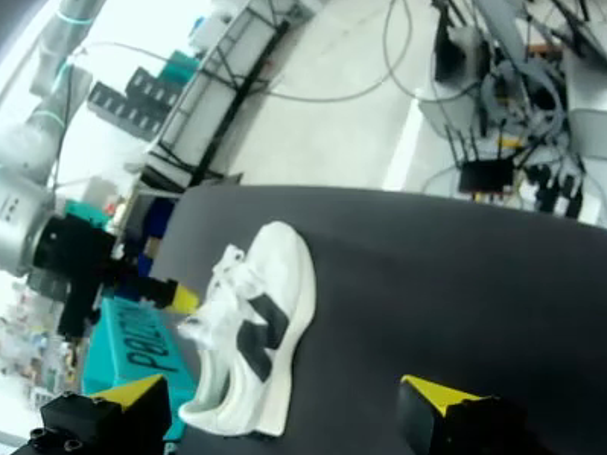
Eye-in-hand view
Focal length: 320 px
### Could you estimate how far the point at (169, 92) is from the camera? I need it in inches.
101.2 in

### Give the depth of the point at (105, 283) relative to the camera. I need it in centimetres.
27.5 cm

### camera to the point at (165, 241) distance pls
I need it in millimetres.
989 mm

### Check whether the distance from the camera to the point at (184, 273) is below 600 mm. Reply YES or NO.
NO

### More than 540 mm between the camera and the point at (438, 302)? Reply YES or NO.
NO

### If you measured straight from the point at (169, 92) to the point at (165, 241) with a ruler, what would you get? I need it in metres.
2.178 m

